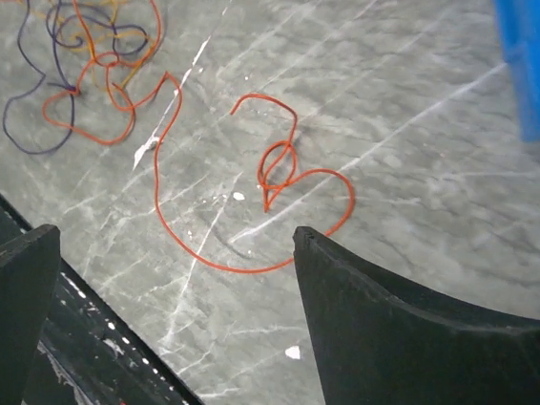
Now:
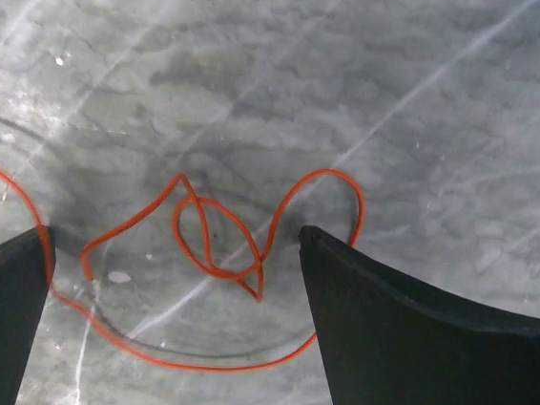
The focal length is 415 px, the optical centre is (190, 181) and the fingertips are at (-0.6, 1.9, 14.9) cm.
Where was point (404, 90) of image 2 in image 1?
[416, 111]
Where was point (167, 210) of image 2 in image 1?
[273, 159]
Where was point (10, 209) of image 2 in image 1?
[199, 145]
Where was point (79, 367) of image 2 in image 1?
[197, 255]
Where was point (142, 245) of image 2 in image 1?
[256, 178]
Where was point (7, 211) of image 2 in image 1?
[198, 146]
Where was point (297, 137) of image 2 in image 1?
[352, 129]
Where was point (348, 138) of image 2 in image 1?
[382, 134]
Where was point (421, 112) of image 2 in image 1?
[426, 125]
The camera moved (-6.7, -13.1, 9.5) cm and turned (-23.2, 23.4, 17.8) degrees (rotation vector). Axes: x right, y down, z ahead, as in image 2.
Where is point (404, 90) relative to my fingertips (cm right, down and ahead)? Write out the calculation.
Same point in image 1: (416, 111)
Lens distortion: small
Without the rotation = (416, 111) rotated by (23.2, -23.4, -17.8) degrees = (190, -112)
Disparity in x = 190 − 404 = -214 px
Pixels from centre = 190 − 190 = 0 px
Depth = (focal length × move right − pixels from centre × move ahead) ÷ disparity = (415 × (-6.7) − 0 × 9.5) ÷ (-214) = (-2780.5 − 0) ÷ (-214) = -2780.5 ÷ (-214) = 13.0 cm
Right of the camera = (x − centre x) × depth ÷ focal length = (404 − 190) × 13.0 ÷ 415 = 6.7 cm
Down from the camera = (y − centre y) × depth ÷ focal length = (90 − 181) × 13.0 ÷ 415 = -2.9 cm
Offset = (right, down, depth) − fingertips = (6.7, -2.9, 13.0) − (-0.6, 1.9, 14.9) = (7.3, -4.8, -1.9) cm
Between the fingers? no
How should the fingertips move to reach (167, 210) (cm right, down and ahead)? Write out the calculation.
Same point in image 1: (273, 159)
Lens distortion: small
Without the rotation = (273, 159) rotated by (23.2, -23.4, -17.8) degrees = (59, -24)
Disparity in y = -24 − 210 = -234 px
Pixels from centre = -24 − 181 = -205 px
Depth = (focal length × move down − pixels from centre × move ahead) ÷ disparity = (415 × (-13.1) − (-205) × 9.5) ÷ (-234) = (-5436.5 − (-1947.5)) ÷ (-234) = -3489 ÷ (-234) = 14.9 cm
Right of the camera = (x − centre x) × depth ÷ focal length = (167 − 190) × 14.9 ÷ 415 = -0.8 cm
Down from the camera = (y − centre y) × depth ÷ focal length = (210 − 181) × 14.9 ÷ 415 = 1.0 cm
Offset = (right, down, depth) − fingertips = (-0.8, 1.0, 14.9) − (-0.6, 1.9, 14.9) = (-0.2, -0.9, 0.0) cm
Between the fingers? maybe
